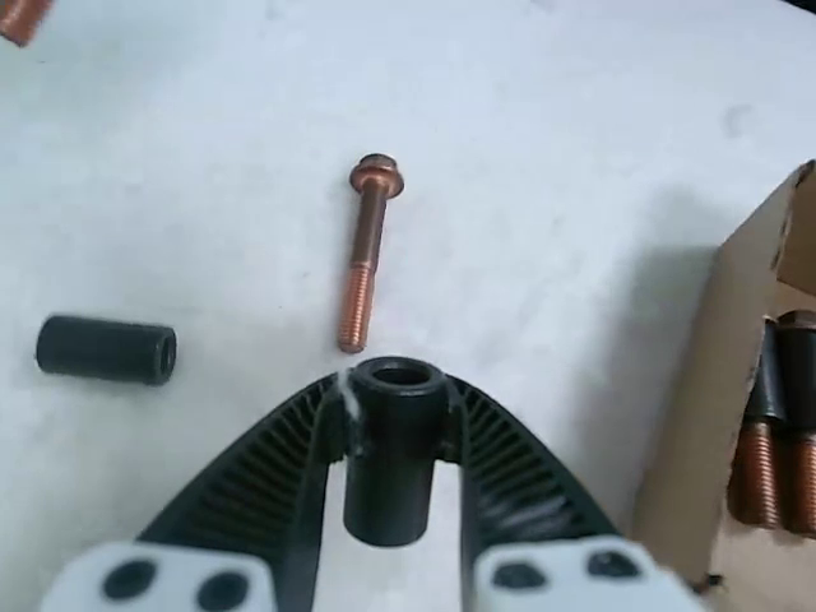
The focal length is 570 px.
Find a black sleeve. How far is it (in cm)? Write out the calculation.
Position in the image: (394, 448)
Endpoints: (398, 358), (405, 545)
Apparent span = √((405 - 398)² + (545 - 358)²) = 187 px
Real span ≈ 4.2 cm
Distance = focal length × real span / apparent span = 570 × 4.2 / 187 = 12.8 cm
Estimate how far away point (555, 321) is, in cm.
21.4
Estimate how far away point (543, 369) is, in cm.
20.4
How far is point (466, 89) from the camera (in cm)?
27.0
